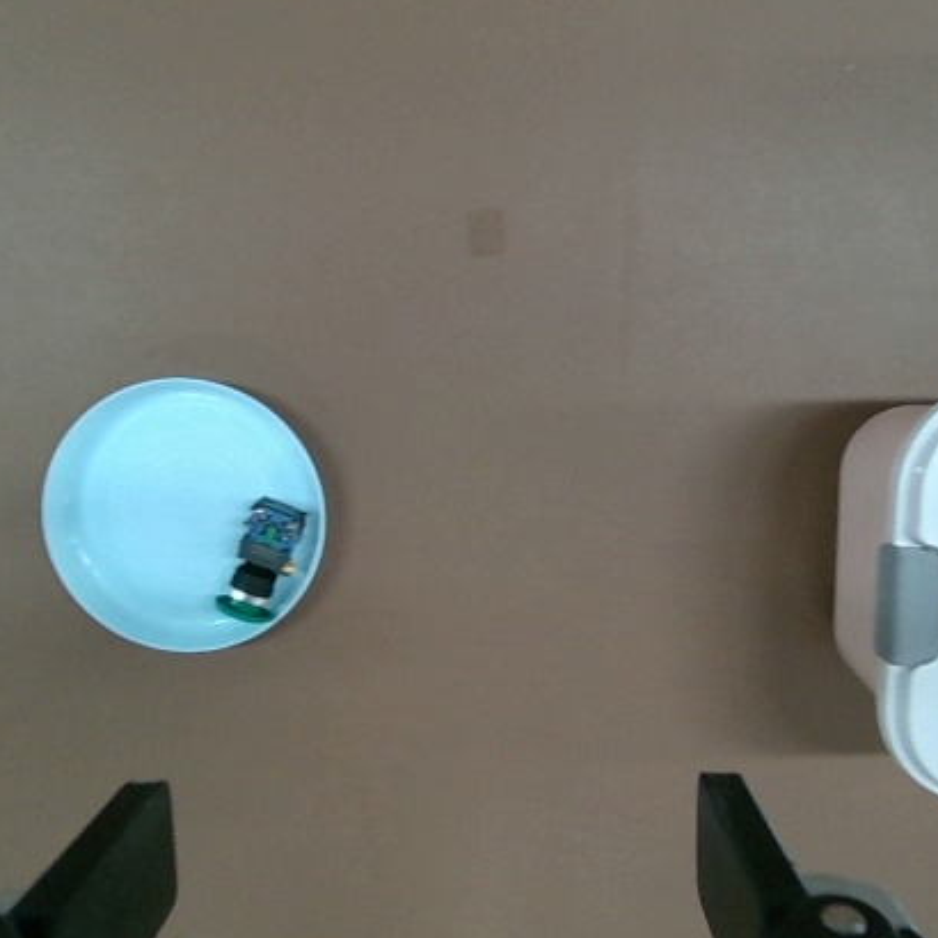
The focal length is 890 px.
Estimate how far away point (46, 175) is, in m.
0.572
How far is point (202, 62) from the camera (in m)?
0.565
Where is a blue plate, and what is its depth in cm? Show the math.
Position in the image: (156, 477)
Opposite edges: (42, 514), (326, 514)
Size in the image = 326 − 42 = 284 px
Actual size ≈ 18.8 cm
Depth = focal length × actual size ÷ size in the image = 890 × 18.8 ÷ 284 = 58.9 cm
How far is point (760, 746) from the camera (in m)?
0.633
